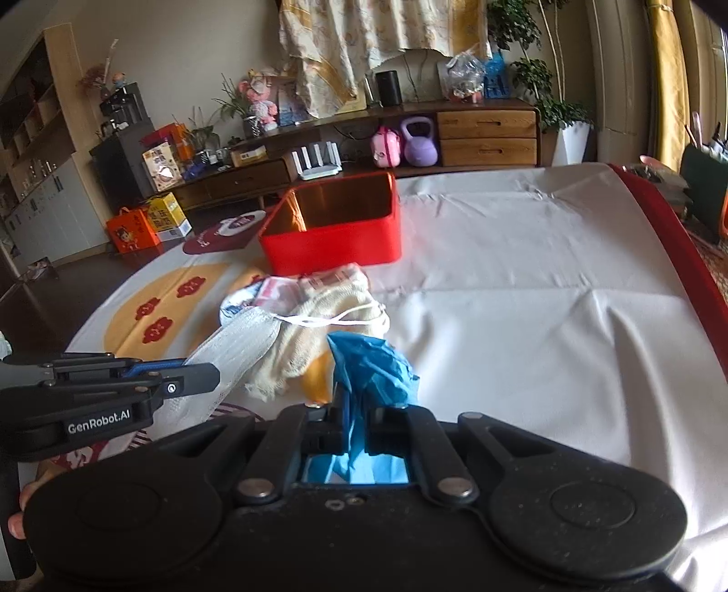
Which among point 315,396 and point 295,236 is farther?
point 295,236

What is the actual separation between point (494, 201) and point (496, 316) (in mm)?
272

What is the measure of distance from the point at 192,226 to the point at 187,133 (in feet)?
2.24

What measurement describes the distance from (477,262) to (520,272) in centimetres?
5.4

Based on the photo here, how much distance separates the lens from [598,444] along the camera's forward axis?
0.19 meters

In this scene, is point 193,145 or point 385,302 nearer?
point 385,302

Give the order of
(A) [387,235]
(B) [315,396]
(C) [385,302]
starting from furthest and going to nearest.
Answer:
(A) [387,235]
(C) [385,302]
(B) [315,396]

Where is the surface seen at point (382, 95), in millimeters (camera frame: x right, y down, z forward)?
(140, -1163, 1572)

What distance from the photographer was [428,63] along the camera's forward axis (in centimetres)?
146.7

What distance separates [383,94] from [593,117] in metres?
1.15

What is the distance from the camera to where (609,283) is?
1.005 ft

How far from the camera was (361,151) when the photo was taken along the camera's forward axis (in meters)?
1.86

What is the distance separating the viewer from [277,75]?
1562mm

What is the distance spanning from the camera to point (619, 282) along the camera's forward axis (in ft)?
1.00

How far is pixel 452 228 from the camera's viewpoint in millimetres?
455

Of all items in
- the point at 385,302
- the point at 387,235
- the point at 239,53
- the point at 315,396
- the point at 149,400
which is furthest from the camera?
the point at 239,53

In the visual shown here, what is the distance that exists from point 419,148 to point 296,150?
2.261 ft

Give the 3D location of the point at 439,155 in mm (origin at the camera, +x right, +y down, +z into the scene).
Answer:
(417, -780, 1554)

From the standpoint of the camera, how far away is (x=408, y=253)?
1.407ft

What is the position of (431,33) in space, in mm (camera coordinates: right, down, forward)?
(361, -1350, 1216)

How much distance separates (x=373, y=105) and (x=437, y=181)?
4.594 feet

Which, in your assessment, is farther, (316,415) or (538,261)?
(538,261)

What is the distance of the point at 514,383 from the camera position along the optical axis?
25.1 cm
